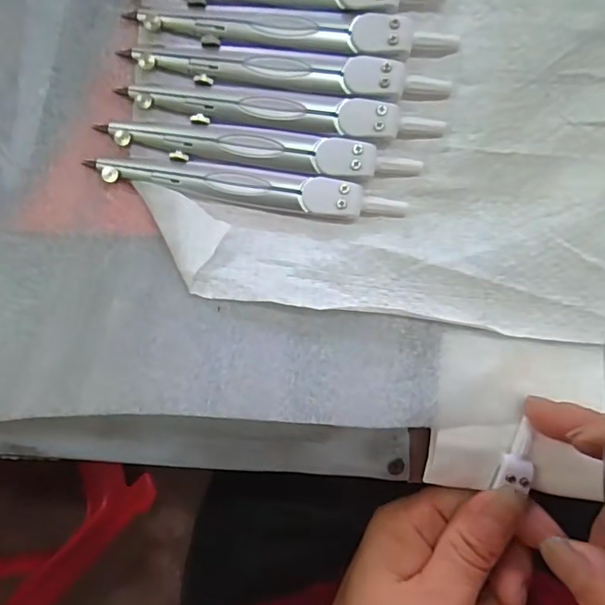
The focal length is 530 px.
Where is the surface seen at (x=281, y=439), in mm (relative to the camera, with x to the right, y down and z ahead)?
(-9, 58, 223)

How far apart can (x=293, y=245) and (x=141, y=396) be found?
8.2 cm

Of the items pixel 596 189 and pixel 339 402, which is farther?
pixel 596 189

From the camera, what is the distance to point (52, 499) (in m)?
1.03

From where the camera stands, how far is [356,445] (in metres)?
0.23

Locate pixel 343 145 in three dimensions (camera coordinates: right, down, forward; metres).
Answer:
(0.016, -0.062, 0.209)

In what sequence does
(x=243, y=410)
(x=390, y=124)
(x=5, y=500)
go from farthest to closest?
1. (x=5, y=500)
2. (x=390, y=124)
3. (x=243, y=410)

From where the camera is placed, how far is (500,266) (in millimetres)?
212

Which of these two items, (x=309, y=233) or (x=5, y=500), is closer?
(x=309, y=233)

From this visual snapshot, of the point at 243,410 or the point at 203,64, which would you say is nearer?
the point at 243,410

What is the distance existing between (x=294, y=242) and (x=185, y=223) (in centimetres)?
4.4

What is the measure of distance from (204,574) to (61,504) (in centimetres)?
78.4

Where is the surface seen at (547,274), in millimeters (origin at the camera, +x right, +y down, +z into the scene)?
(99, -11, 215)

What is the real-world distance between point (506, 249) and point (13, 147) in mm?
207

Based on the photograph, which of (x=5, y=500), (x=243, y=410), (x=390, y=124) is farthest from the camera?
(x=5, y=500)

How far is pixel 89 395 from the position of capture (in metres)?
0.18

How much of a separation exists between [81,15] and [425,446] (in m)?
0.23

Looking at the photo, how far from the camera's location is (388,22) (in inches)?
8.01

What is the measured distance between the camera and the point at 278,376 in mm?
191

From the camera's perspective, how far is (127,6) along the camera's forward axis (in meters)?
0.21

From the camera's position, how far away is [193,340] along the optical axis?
190mm

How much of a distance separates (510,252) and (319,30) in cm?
11.6

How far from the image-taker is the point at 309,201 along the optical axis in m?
0.21
